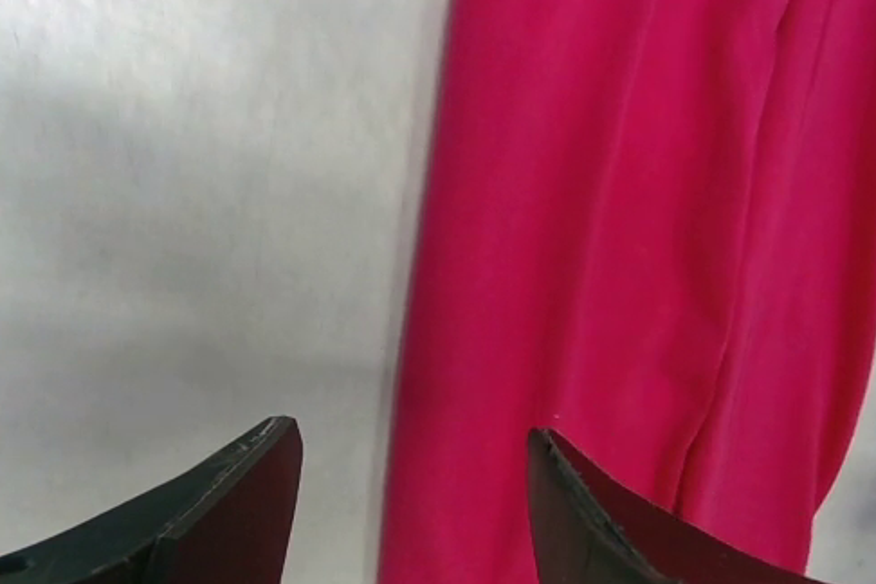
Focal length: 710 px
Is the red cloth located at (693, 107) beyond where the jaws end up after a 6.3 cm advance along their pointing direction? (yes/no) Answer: Yes
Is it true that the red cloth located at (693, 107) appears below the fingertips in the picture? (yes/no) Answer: No
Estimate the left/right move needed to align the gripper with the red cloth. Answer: Right 8.2 cm
